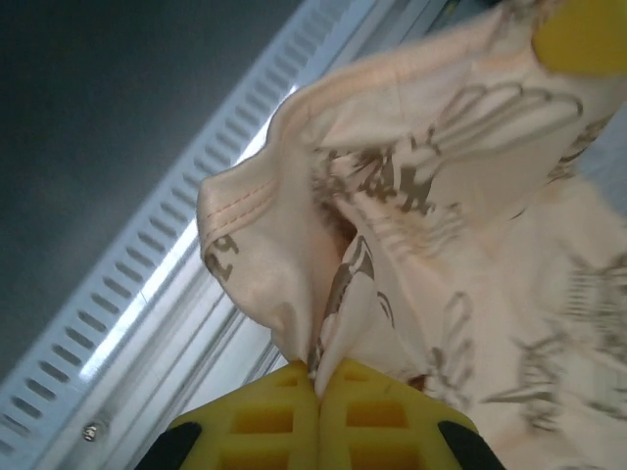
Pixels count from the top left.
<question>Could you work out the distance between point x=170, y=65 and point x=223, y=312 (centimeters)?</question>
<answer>16</answer>
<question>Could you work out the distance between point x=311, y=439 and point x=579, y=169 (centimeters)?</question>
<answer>29</answer>
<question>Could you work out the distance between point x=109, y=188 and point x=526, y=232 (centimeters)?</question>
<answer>26</answer>
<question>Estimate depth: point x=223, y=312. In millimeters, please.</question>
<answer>227</answer>
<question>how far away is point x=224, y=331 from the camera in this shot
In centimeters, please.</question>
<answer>23</answer>
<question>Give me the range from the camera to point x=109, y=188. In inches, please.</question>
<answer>9</answer>
